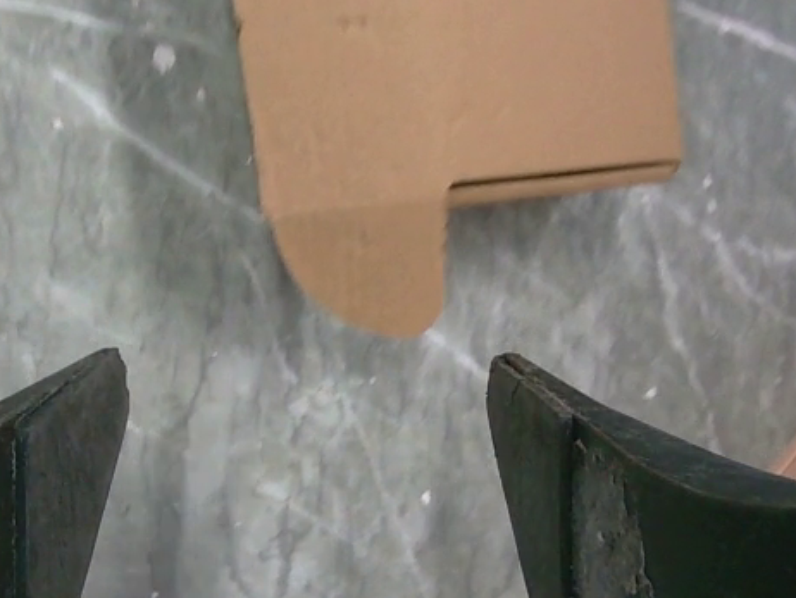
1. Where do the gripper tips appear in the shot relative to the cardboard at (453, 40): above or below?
below
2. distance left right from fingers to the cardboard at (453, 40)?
right by 3.5 cm
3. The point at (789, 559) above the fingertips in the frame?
nope
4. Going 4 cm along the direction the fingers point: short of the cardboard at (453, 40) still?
yep
